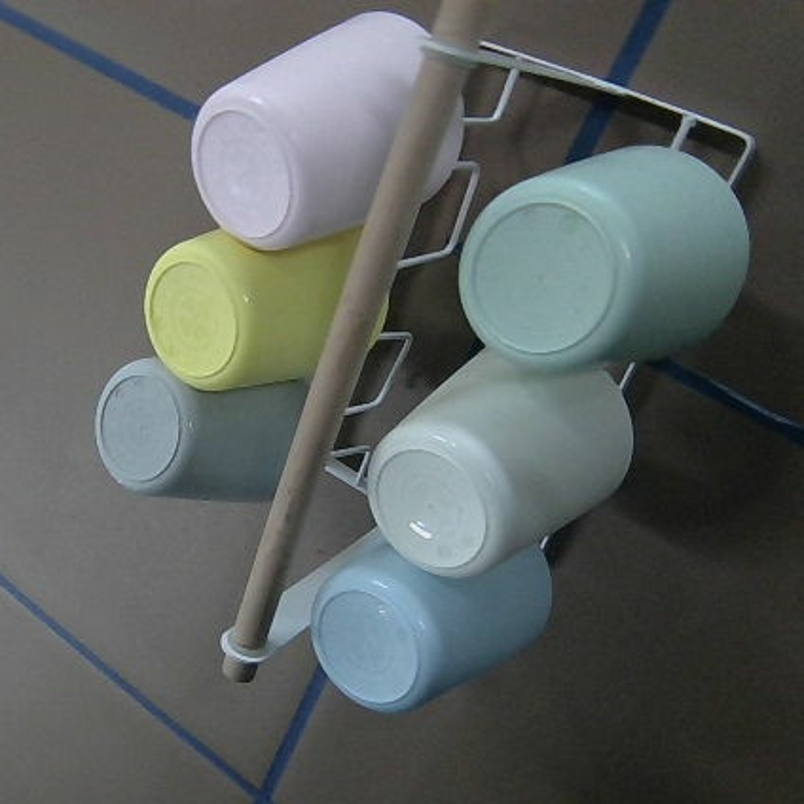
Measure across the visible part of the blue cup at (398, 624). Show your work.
Physical span: about 9.5 cm
Opposite edges: (311, 618), (538, 635)
Span in the image = sqrt((538 - 311)^2 + (635 - 618)^2) = 228 px
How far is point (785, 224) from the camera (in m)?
0.360
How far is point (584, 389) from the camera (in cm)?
31.6
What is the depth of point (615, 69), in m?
0.377
